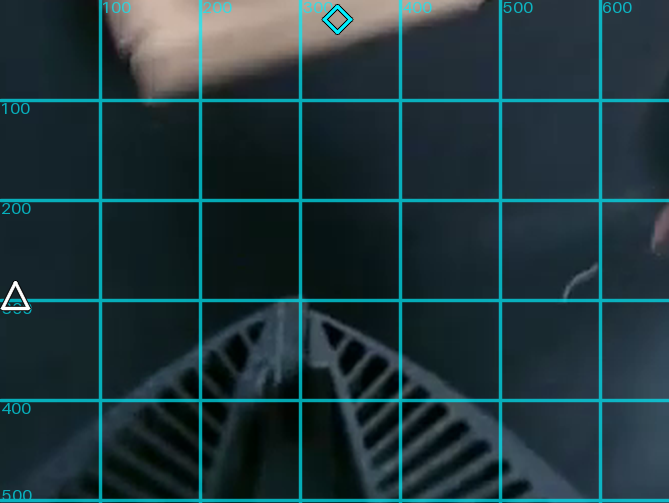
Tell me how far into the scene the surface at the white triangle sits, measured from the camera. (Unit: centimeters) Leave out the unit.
36.0
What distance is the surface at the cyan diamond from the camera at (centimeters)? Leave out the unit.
36.4
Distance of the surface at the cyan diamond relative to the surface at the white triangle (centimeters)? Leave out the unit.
16.4
